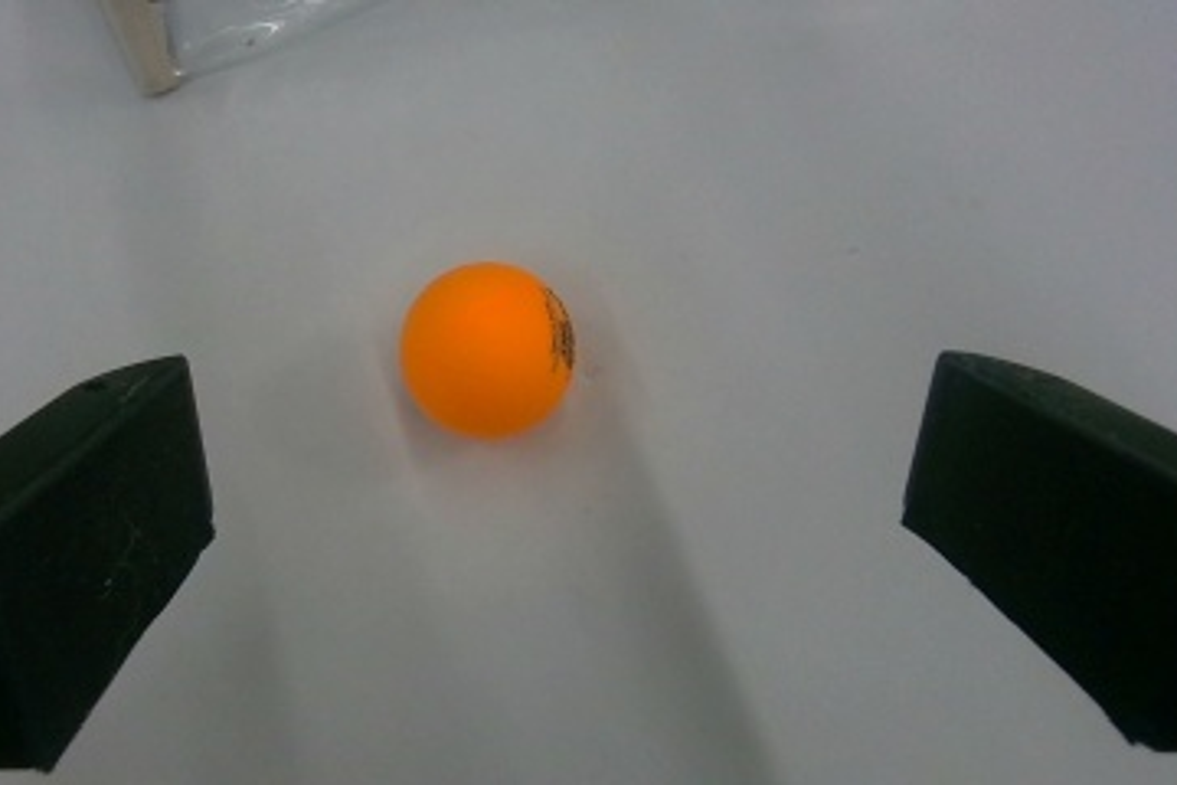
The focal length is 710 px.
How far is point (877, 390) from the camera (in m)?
0.180
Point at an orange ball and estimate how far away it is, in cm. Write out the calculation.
Location: (485, 335)
Opposite edges: (487, 263), (487, 436)
Apparent size = 436 - 263 = 173 px
Real size ≈ 3.8 cm
Depth = focal length · real size / apparent size = 710 · 3.8 / 173 = 15.6 cm
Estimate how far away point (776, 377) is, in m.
0.182
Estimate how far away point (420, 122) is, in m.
0.209
